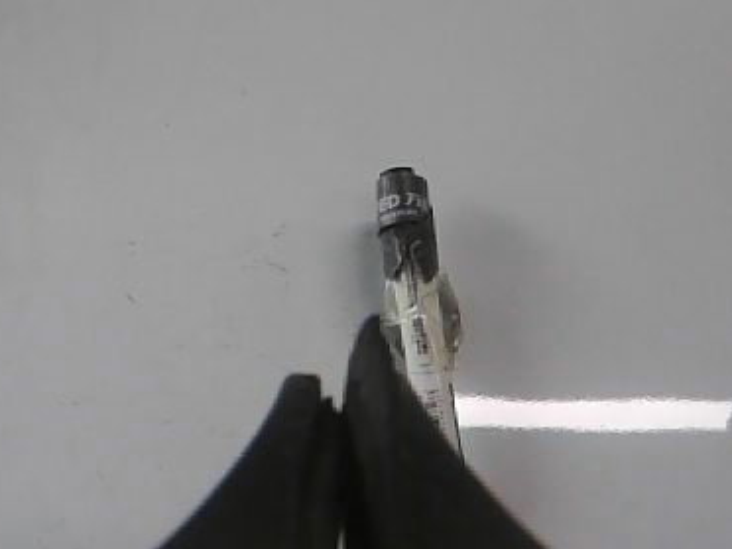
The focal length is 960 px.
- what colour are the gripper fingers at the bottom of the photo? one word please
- black
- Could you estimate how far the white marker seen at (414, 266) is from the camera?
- 342 mm
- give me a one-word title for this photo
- marker
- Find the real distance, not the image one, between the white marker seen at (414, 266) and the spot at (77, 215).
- 135 mm
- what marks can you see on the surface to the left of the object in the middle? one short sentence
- there are a few small dark scuffs and specks scattered on it.
